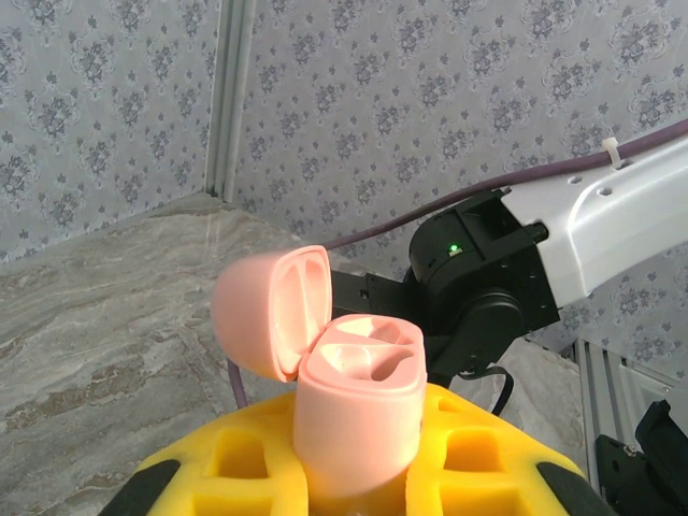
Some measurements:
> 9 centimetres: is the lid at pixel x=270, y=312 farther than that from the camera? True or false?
False.
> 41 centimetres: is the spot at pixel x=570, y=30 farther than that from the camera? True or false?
True.
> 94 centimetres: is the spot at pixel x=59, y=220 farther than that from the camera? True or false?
False.
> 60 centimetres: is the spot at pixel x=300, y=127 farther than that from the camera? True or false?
True.
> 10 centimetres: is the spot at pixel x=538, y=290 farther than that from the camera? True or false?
True.
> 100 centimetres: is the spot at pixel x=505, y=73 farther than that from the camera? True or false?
False.
